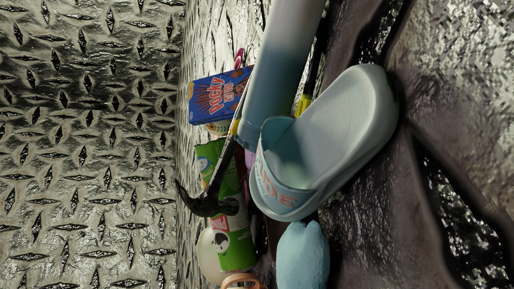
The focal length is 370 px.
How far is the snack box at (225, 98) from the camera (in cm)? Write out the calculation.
Opposite edges: (188, 121), (253, 65)
Physical span parallel to the image plane ~ 15.8 cm
Span in pixels = sqrt((253 - 188)**2 + (121 - 65)**2) = 86 px
Distance = focal length * physical span / span in pixels = 370 * 15.8 / 86 = 68.0 cm
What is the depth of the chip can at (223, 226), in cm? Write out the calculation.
Opposite edges: (211, 141), (241, 272)
Physical span parallel to the image plane ~ 24.3 cm
Span in pixels = sqrt((241 - 211)**2 + (272 - 141)**2) = 134 px
Distance = focal length * physical span / span in pixels = 370 * 24.3 / 134 = 67.1 cm
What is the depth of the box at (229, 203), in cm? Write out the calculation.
Opposite edges: (229, 134), (231, 216)
Physical span parallel to the image plane ~ 16.6 cm
Span in pixels = sqrt((231 - 229)**2 + (216 - 134)**2) = 82 px
Distance = focal length * physical span / span in pixels = 370 * 16.6 / 82 = 74.9 cm
